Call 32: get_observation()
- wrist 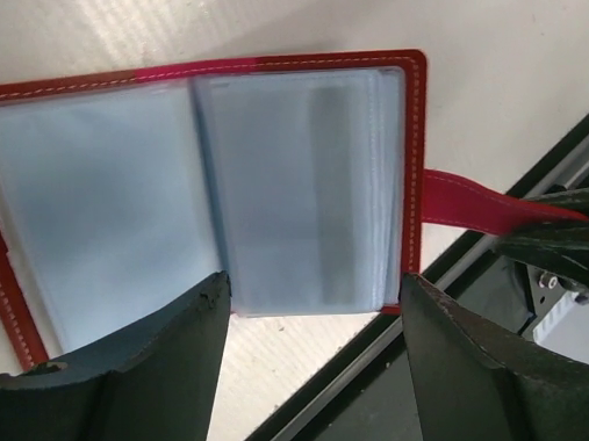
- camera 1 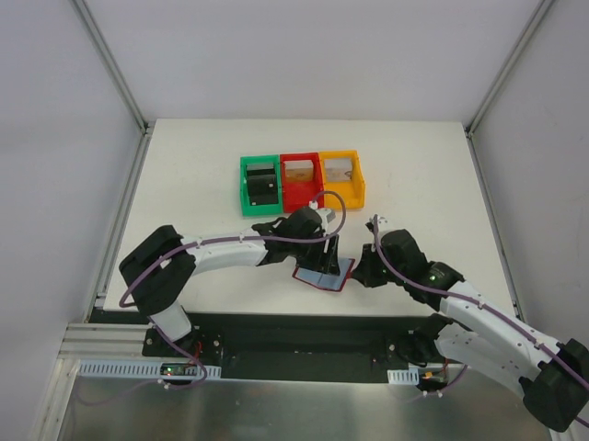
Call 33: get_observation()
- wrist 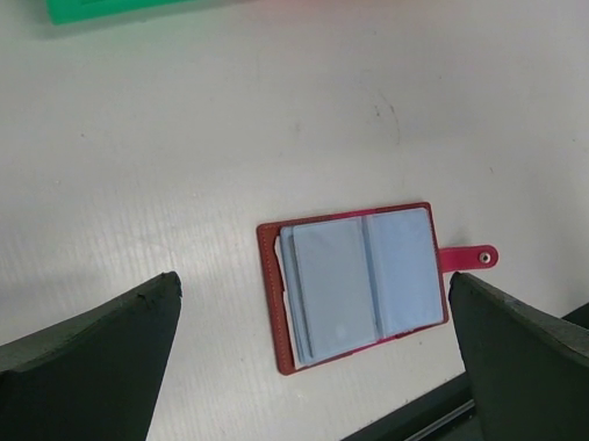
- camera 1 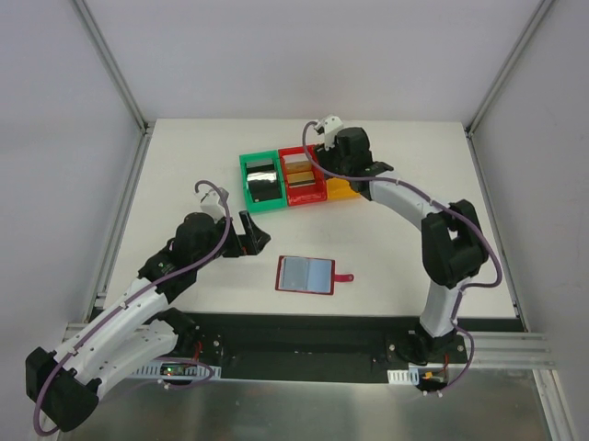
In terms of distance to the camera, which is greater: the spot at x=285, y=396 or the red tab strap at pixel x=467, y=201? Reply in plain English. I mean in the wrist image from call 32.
The spot at x=285, y=396 is deeper.
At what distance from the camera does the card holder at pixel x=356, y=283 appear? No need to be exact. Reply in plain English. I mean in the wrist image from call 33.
33 cm or so.
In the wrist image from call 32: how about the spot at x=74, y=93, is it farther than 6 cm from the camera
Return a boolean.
True
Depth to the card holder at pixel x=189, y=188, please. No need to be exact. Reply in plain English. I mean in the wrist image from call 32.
Approximately 16 cm.
